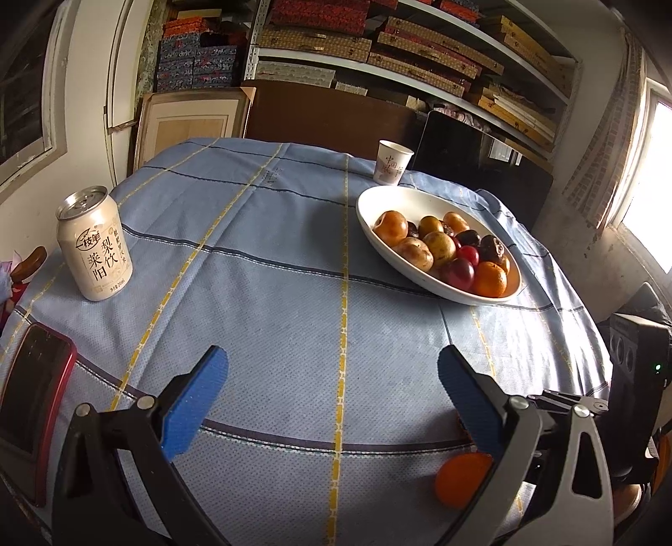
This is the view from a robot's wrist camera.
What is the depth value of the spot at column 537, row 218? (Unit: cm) Approximately 127.9 cm
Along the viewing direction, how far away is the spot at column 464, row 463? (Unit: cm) Approximately 11.6 cm
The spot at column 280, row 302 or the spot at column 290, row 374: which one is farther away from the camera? The spot at column 280, row 302
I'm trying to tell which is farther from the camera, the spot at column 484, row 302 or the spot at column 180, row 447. The spot at column 484, row 302
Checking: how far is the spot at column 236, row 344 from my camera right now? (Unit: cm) Approximately 18.3 cm
